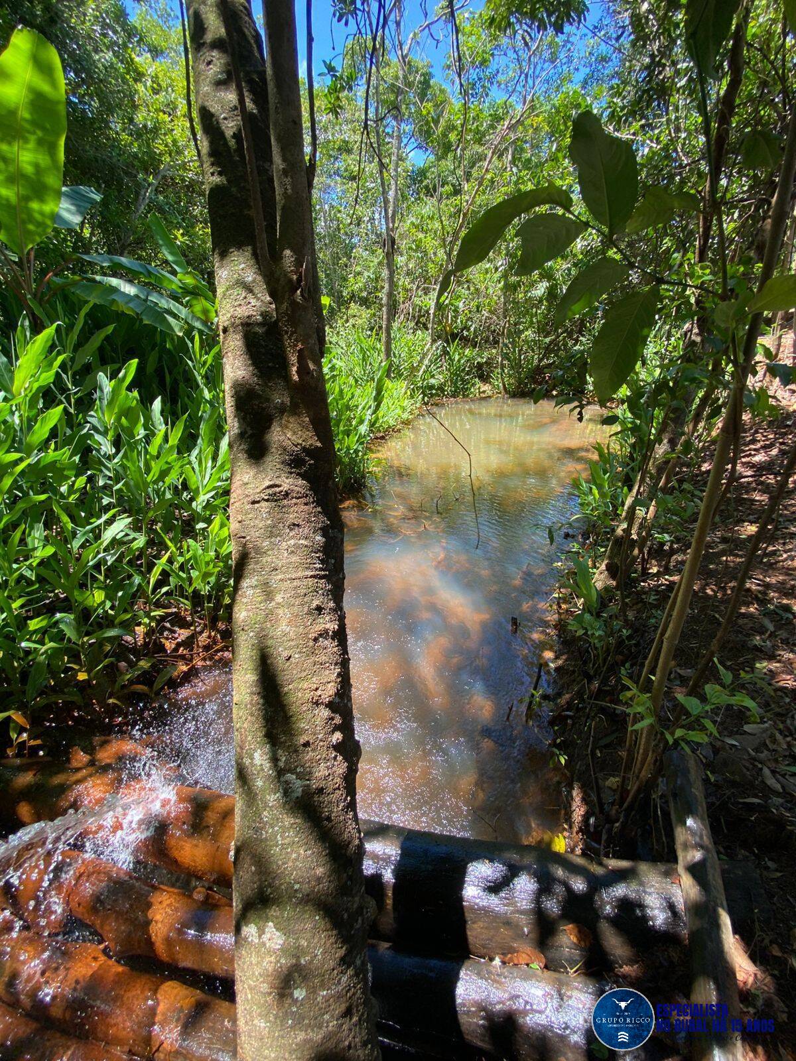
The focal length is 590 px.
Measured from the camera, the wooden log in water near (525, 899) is 1.50m away.
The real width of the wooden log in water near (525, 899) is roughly 0.26m.
